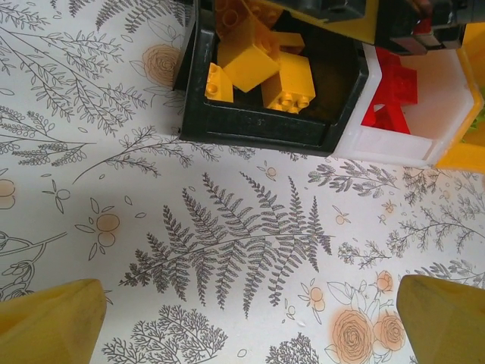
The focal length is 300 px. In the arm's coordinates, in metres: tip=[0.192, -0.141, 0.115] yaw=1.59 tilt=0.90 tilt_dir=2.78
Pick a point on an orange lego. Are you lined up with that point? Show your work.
Orange lego: pixel (289, 91)
Spot straight below the gripper: (178, 292)
Gap right in the picture ≈ 0.065 m
Gap up in the picture ≈ 0.142 m
Picture right, in the arm's axes = (cos(yaw), sin(yaw)) = (cos(1.59), sin(1.59)) = (-0.019, 1.000)
Picture up, in the arm's axes = (-sin(yaw), cos(yaw)) = (-1.000, -0.019)
Move = gap right · picture right + gap up · picture up = 0.065 · (-0.019, 1.000) + 0.142 · (-1.000, -0.019) = (-0.143, 0.062) m
Goal = tip + move = (0.192, -0.141) + (-0.143, 0.062) = (0.049, -0.079) m
Length of the move = √((-0.143)² + 0.062²) = 0.156 m
Lined up (within 0.02 m)? 0.156 ≥ 0.02, so no
